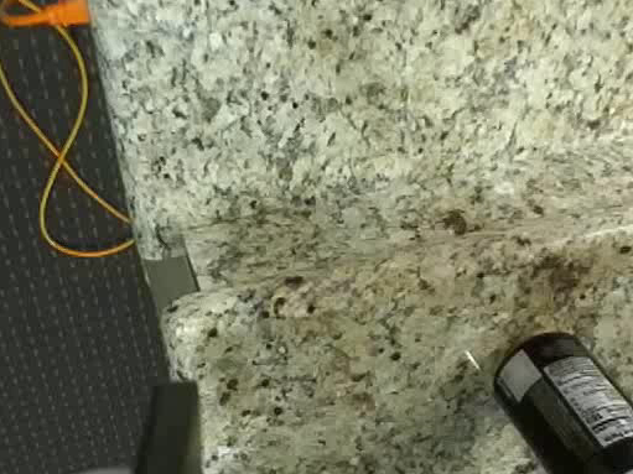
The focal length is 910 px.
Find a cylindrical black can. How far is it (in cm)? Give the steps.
Pixel: (603, 452)
Opposite edges: (544, 468), (626, 397)
Apparent span = sqrt((626 - 544)^2 + (468 - 397)^2) = 108 px
True span ≈ 6.2 cm
Depth = focal length * true span / apparent span = 910 * 6.2 / 108 = 52.2 cm
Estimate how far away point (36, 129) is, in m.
1.37
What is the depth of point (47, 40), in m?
1.30
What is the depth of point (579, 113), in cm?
62.8
